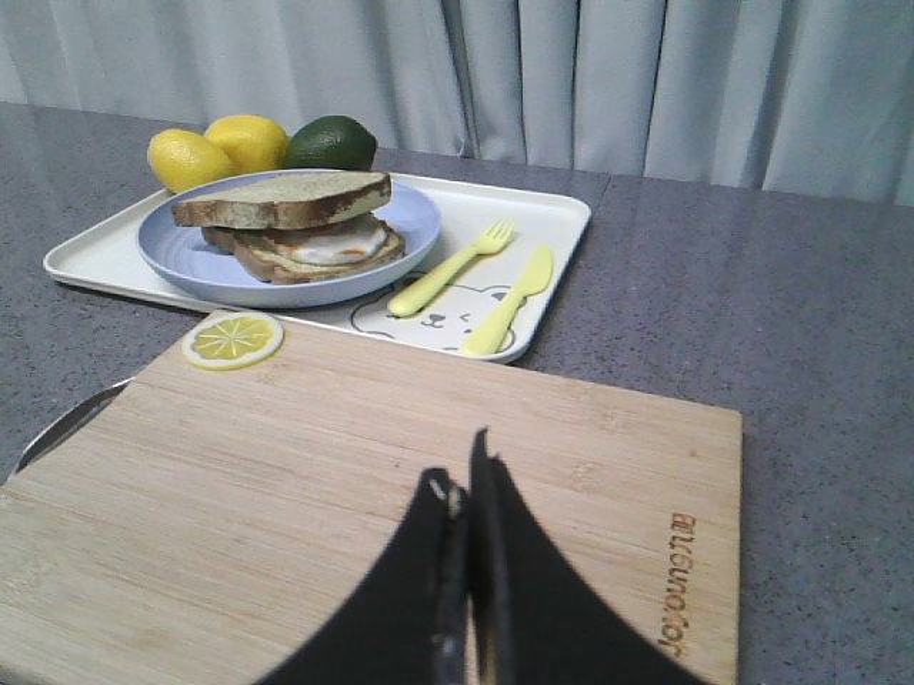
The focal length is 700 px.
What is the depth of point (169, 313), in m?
0.484
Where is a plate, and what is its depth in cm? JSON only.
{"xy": [179, 256], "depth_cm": 53.1}
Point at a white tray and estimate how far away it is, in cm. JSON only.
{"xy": [100, 260], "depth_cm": 55.0}
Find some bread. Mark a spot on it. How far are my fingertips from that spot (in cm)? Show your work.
Where the fingertips would meet: at (466, 517), depth ≈ 11.7 cm
Bread: at (283, 200), depth ≈ 47.3 cm
Ahead = object depth - fingertip depth = 47.3 - 11.7 = 35.6 cm
Right of the fingertips ≈ -12.2 cm
Down from the fingertips ≈ -11.8 cm
Distance = sqrt(ahead^2 + right^2 + down^2) = sqrt(35.6^2 + (-12.2)^2 + (-11.8)^2) = 39.4 cm
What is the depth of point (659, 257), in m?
0.555
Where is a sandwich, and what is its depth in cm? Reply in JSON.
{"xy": [293, 227], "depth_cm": 47.1}
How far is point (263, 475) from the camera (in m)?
0.340
